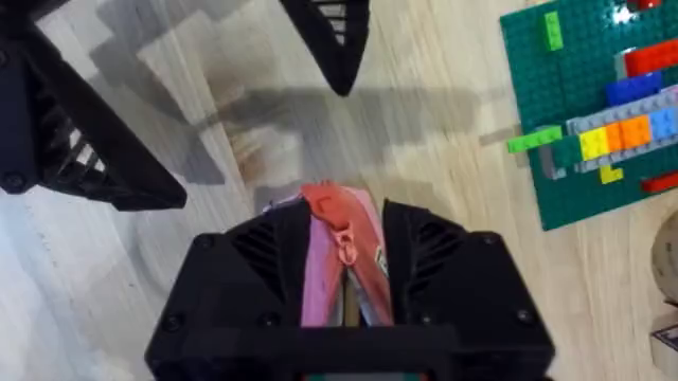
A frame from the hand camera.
Which of the point at (217,80) and the point at (5,98) is the camera farther from?
point at (217,80)
